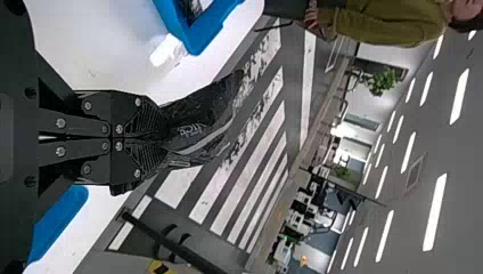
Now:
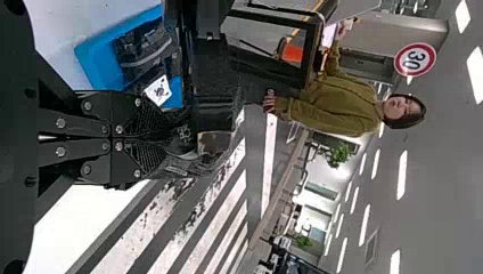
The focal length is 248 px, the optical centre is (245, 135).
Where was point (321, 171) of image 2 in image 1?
[362, 102]
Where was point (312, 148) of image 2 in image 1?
[353, 77]
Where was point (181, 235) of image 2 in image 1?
[227, 163]
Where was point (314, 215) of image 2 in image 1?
[353, 146]
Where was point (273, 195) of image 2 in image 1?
[312, 127]
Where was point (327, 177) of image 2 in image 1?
[368, 108]
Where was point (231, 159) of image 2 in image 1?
[269, 90]
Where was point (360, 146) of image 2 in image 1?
[408, 71]
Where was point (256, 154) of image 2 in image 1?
[294, 87]
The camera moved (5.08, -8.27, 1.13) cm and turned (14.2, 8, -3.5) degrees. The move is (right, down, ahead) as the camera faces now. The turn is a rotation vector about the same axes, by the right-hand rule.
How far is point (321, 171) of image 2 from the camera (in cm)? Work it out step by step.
Match in image 1: (362, 102)
Lens distortion: small
Without the rotation = (362, 102) rotated by (-14.2, -8, 3.5) degrees = (322, 170)
Disparity in x = 322 - 321 = 1 px, too small to triangulate
Estimated depth ~ 853.6 cm
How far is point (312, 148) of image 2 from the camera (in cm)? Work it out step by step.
Match in image 1: (353, 77)
Lens distortion: small
Without the rotation = (353, 77) rotated by (-14.2, -8, 3.5) degrees = (313, 146)
Disparity in y = 146 - 148 = -2 px, too small to triangulate
Estimated depth ~ 873.9 cm
